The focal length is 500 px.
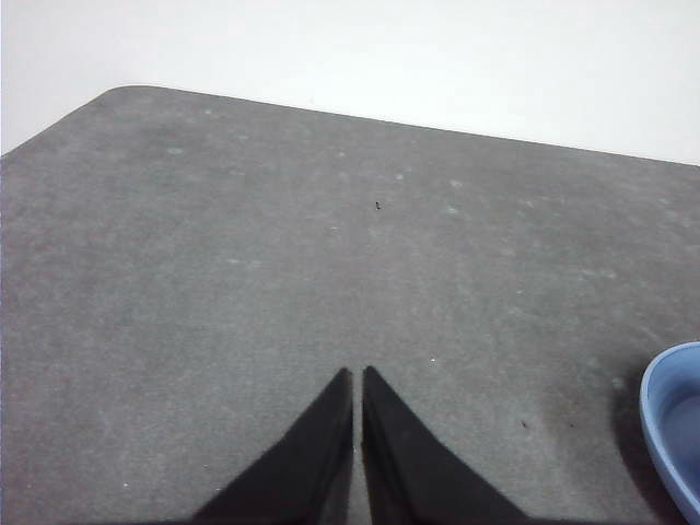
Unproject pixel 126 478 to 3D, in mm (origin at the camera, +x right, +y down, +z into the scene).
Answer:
(-101, 94, 217)

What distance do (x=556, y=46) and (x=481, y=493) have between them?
0.704 m

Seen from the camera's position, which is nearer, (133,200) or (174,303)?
(174,303)

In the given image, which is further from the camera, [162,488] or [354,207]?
[354,207]

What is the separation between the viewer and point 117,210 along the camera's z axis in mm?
398

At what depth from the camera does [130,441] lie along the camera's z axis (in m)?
0.232

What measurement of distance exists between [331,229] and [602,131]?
0.503m

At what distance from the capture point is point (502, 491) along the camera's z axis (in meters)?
0.239

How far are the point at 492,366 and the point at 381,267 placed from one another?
4.66 inches

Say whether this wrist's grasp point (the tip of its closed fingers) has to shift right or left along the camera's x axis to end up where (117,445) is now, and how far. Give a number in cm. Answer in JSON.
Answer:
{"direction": "left", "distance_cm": 11.1}

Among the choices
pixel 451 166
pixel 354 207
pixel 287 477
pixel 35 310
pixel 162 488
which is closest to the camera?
pixel 287 477

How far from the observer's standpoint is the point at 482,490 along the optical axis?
7.2 cm

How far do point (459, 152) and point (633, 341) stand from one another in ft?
1.166

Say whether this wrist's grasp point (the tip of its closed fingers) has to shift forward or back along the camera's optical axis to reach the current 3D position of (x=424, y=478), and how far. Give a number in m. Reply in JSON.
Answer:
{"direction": "back", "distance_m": 0.048}

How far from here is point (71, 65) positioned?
64.6 centimetres

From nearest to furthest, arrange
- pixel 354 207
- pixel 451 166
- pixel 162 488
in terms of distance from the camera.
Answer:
pixel 162 488 < pixel 354 207 < pixel 451 166

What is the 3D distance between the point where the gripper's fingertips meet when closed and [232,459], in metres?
0.138

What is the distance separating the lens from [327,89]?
0.674 m

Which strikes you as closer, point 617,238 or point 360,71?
point 617,238

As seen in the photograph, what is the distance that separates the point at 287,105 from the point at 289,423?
53.2 cm

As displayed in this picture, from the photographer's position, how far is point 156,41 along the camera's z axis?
2.081ft

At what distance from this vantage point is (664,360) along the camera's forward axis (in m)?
0.301

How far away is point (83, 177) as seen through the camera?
0.433 m

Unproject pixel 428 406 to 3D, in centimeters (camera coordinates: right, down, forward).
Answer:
(3.9, 8.0, 27.6)

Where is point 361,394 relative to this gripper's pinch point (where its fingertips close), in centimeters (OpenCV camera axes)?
(0.1, 4.3, 15.3)

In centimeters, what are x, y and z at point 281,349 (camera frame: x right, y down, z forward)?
(-4.6, 5.2, 29.7)

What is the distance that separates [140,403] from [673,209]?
599 millimetres
